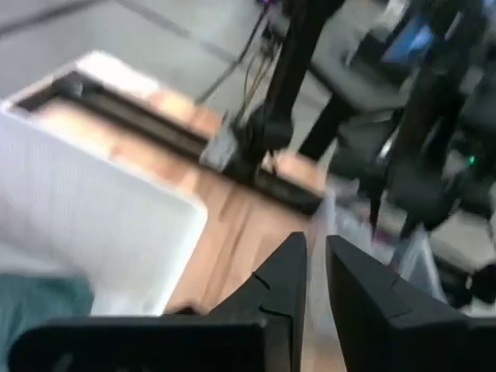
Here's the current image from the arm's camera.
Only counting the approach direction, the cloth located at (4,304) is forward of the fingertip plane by 18.0 centimetres.
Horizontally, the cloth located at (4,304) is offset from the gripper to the left.
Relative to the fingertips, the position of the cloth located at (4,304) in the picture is lower.
